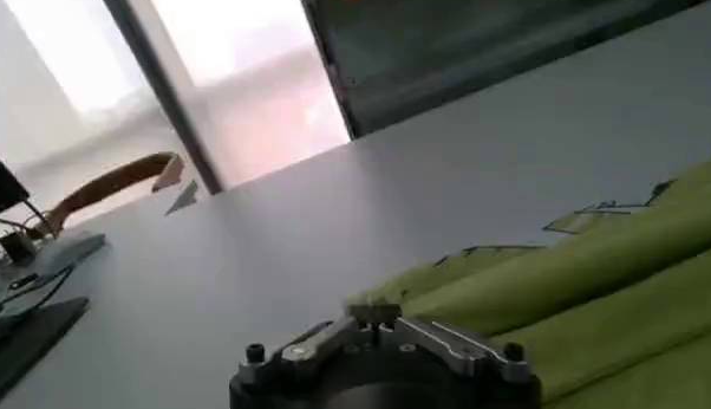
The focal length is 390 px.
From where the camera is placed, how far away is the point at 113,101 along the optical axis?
1.644 m

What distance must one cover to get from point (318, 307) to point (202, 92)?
159.6 cm

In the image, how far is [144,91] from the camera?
5.373ft

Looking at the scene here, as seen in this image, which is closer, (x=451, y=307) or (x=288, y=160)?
(x=451, y=307)

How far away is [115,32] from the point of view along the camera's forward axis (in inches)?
60.89

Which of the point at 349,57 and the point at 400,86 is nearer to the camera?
the point at 400,86

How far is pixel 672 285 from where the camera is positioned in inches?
7.47

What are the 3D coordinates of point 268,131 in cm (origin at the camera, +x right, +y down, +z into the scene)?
(-38.3, -31.9, 172.2)

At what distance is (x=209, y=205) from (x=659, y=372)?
0.575 m

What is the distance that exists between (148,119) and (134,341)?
160.1 cm

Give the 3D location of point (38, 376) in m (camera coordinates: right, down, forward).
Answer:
(-0.283, 0.153, 0.336)

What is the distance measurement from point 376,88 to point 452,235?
3.399 feet

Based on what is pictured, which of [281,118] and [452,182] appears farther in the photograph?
[281,118]

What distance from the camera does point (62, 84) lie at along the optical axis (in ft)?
5.257

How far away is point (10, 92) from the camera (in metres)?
1.598

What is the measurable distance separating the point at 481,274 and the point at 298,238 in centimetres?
20.8

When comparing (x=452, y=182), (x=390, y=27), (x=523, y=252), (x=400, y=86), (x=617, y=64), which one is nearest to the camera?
(x=523, y=252)

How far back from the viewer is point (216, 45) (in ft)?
5.174

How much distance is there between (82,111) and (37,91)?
0.179 meters

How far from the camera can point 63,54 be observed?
5.120ft

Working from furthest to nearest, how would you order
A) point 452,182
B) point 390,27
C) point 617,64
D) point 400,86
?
1. point 390,27
2. point 400,86
3. point 617,64
4. point 452,182

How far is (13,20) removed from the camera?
1.503m

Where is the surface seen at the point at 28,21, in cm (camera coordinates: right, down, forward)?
(-127.4, -71.1, 150.8)
